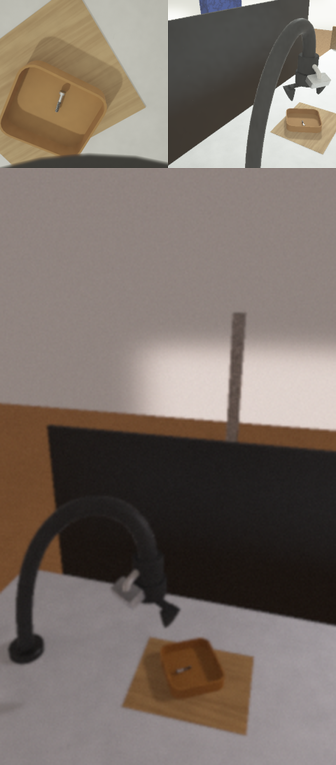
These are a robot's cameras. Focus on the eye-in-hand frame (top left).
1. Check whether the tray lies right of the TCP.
no
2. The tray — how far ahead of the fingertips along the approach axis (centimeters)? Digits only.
18.6
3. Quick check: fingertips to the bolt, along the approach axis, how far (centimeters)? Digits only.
17.6
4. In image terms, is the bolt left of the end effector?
yes
